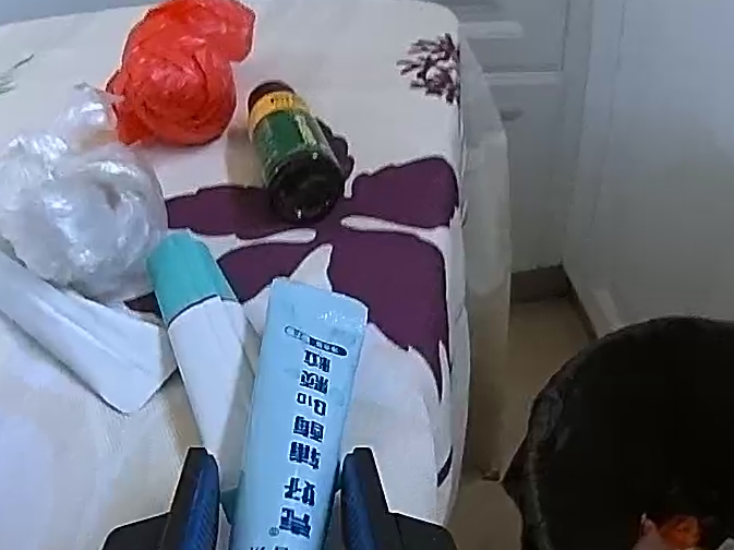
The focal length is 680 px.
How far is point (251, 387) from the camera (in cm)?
14.3
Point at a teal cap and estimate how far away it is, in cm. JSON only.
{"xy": [184, 272], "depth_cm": 16.3}
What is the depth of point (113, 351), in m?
0.16
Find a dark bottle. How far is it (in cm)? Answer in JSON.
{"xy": [300, 168], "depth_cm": 18.9}
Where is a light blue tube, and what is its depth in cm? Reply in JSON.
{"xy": [312, 335], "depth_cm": 13.6}
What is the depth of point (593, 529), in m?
0.39
